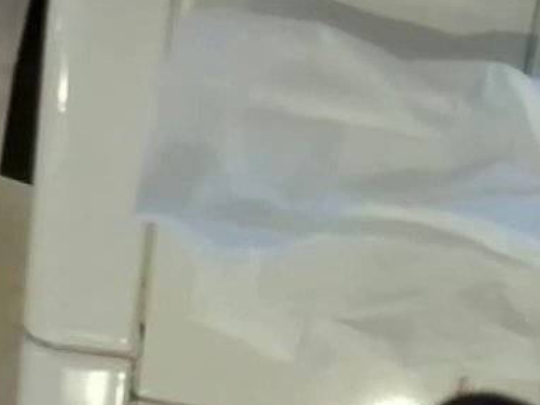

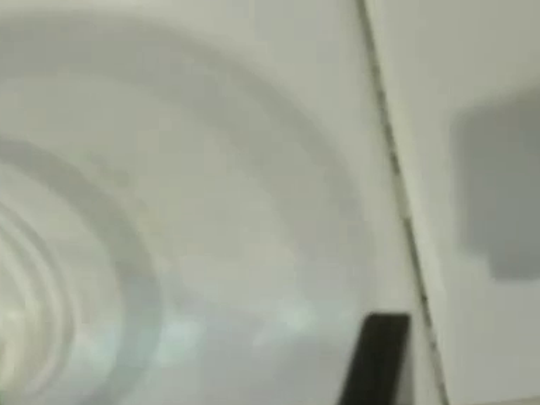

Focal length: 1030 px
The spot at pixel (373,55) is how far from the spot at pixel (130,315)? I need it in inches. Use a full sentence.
The distance of the spot at pixel (130,315) from the spot at pixel (373,55) is about 3 in.
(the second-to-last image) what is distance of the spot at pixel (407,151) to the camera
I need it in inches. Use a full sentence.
The spot at pixel (407,151) has a depth from the camera of 12 in.
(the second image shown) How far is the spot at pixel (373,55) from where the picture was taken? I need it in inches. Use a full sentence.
The distance from the camera to the spot at pixel (373,55) is 7 in.
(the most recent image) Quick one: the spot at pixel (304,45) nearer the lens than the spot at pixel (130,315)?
yes
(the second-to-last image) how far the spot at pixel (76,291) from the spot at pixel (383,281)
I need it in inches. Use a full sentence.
In the real scene, the spot at pixel (76,291) and the spot at pixel (383,281) are separated by 4 in, point to point.
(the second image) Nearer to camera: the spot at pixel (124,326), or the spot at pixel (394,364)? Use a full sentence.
Weighing the spot at pixel (124,326) against the spot at pixel (394,364) for camera distance, the nearer is the spot at pixel (394,364).
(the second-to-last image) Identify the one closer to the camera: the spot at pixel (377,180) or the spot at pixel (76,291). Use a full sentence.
Comparing the spot at pixel (377,180) with the spot at pixel (76,291), the nearer to the camera is the spot at pixel (377,180).
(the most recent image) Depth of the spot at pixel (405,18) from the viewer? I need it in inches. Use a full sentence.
Relative to the camera, the spot at pixel (405,18) sits at a depth of 7 in.
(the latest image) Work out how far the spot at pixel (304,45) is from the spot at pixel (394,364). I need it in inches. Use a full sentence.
The estimated distance from the spot at pixel (394,364) to the spot at pixel (304,45) is 3 in.
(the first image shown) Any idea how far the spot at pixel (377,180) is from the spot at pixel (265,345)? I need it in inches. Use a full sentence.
A straight line from the spot at pixel (377,180) to the spot at pixel (265,345) would be 3 in long.
